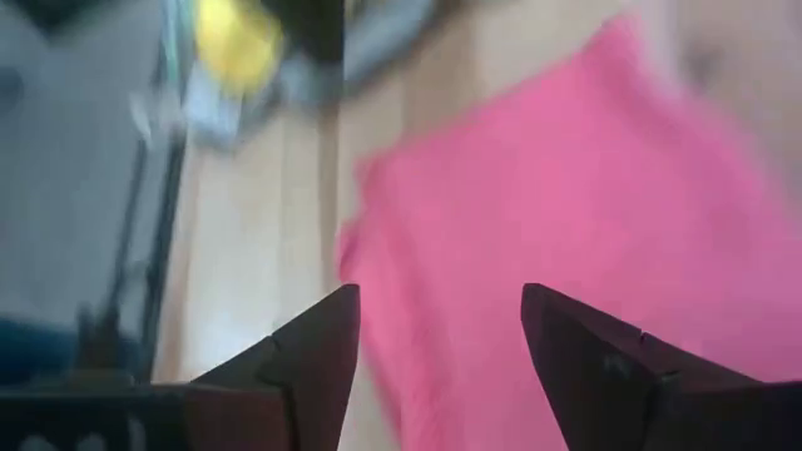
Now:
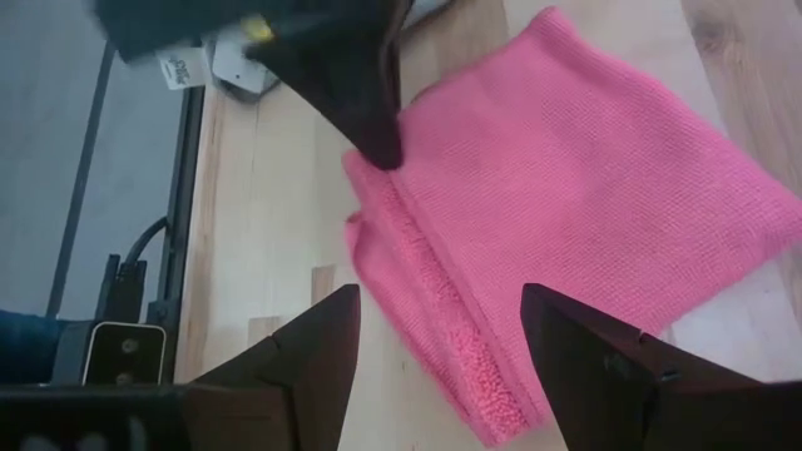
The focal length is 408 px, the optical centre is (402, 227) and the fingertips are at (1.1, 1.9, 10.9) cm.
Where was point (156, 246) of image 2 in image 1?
[132, 290]
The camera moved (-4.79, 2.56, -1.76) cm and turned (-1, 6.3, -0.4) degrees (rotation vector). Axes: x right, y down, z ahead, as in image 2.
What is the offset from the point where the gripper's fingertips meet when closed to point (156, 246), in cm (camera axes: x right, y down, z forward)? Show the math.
In image 1: (132, 290)
Lens distortion: small
Corrected for the turn = (132, 290) rotated by (1, -6.3, 0.4) degrees = (63, 286)
Parallax in x = 63 - 156 = -93 px
Pixels from centre = 63 - 402 = -339 px
Depth = (focal length * move right - pixels from centre * move ahead) / parallax = (408 * (-4.79) - (-339) * (-1.76)) / (-93) = (-1954.32 - 596.64) / (-93) = -2550.96 / (-93) = 27.4 cm
Right of the camera ≈ -16.7 cm
Down from the camera ≈ 1.3 cm
From the fingertips = (right, down, depth) - fingertips = (-16.7, 1.3, 27.4) - (1.1, 1.9, 10.9) = (-17.8, -0.6, 16.5) cm
Between the fingers? no
